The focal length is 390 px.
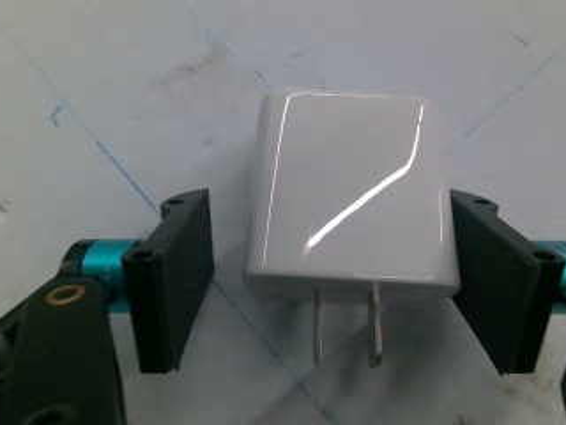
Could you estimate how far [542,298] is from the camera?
0.064m

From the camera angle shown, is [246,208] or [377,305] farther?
[246,208]

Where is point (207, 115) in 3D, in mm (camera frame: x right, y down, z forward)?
(-25, -32, 128)

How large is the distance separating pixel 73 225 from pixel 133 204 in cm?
1.8

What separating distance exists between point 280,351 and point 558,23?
162 mm

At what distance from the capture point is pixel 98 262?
0.249 ft

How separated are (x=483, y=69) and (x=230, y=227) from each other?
10.8 cm

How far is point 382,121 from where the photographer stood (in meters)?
0.086

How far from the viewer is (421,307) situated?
0.104m

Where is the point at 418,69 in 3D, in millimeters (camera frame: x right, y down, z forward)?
(49, -51, 137)

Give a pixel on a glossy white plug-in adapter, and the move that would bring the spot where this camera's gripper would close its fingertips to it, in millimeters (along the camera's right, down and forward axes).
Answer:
(349,193), offset (2, -11, -33)

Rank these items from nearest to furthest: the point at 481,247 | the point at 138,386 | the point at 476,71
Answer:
the point at 481,247, the point at 138,386, the point at 476,71

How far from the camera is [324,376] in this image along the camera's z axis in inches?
3.84

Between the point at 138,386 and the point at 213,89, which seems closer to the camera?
the point at 138,386

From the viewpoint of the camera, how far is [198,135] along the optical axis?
0.410ft

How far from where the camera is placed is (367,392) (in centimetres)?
9.6

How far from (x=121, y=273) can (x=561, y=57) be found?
6.55 inches

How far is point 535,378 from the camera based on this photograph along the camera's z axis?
0.097 meters
